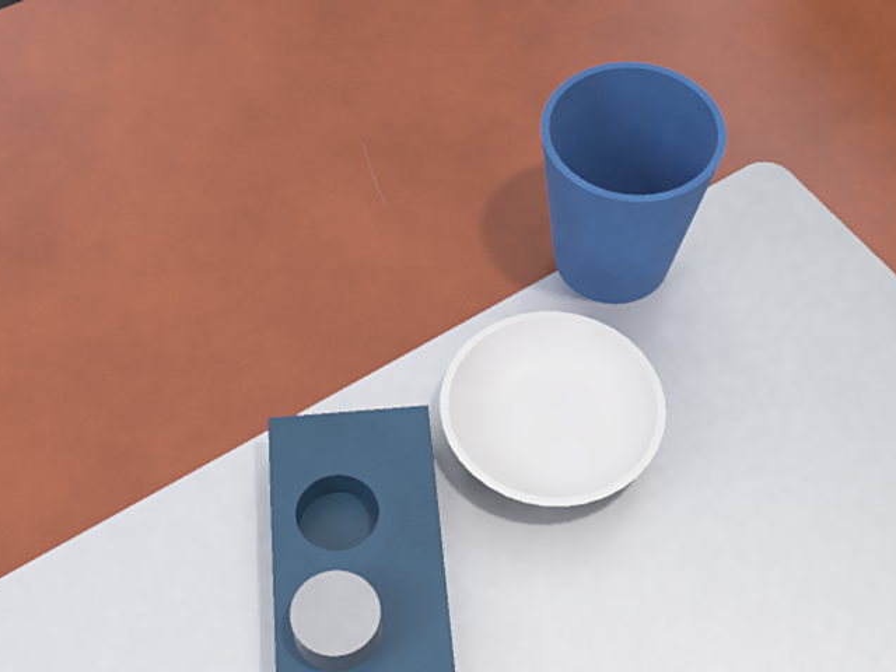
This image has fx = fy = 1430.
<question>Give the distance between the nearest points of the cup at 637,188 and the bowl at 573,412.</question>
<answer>0.019 m.</answer>
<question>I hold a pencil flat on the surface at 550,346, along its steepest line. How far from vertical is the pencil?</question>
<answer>47 deg.</answer>
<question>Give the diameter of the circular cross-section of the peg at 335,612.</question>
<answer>0.030 m.</answer>
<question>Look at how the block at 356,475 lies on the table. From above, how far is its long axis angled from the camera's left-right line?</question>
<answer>85 deg.</answer>
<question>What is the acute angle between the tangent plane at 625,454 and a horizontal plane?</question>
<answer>41 deg.</answer>
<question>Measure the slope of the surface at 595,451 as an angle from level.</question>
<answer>3 deg.</answer>
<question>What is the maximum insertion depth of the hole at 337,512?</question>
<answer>0.014 m.</answer>
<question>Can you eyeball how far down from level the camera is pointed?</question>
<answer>57 deg.</answer>
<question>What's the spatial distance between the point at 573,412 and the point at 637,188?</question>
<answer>0.103 m.</answer>
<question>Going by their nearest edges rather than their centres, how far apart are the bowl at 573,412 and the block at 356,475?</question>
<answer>0.004 m.</answer>
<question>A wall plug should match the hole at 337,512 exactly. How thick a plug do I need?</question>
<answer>0.030 m.</answer>
